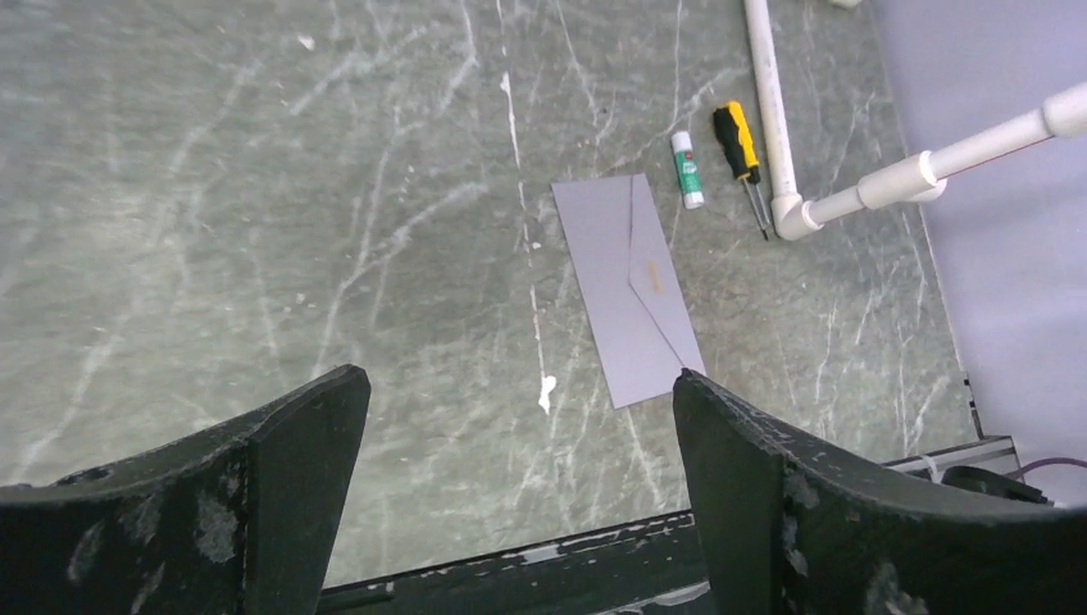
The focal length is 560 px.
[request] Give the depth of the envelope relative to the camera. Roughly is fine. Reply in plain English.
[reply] The distance between the camera and the envelope comes out to 0.53 m.
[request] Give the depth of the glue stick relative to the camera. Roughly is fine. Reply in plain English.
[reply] The distance between the camera and the glue stick comes out to 0.59 m.
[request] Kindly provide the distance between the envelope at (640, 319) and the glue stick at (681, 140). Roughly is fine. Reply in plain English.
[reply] The real-world distance between the envelope at (640, 319) and the glue stick at (681, 140) is approximately 0.21 m.
